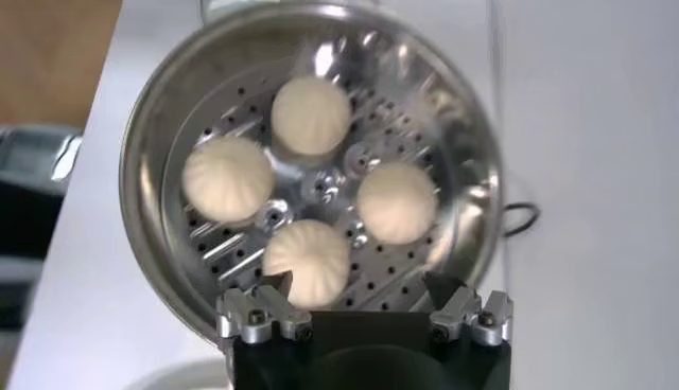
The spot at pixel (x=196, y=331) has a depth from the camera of 232 millimetres.
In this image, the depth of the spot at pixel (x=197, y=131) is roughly 331 millimetres.
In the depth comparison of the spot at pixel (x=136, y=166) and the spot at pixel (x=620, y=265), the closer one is the spot at pixel (x=136, y=166).
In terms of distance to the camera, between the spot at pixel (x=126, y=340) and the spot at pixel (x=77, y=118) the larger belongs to the spot at pixel (x=77, y=118).
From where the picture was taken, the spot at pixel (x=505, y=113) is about 574 millimetres away.
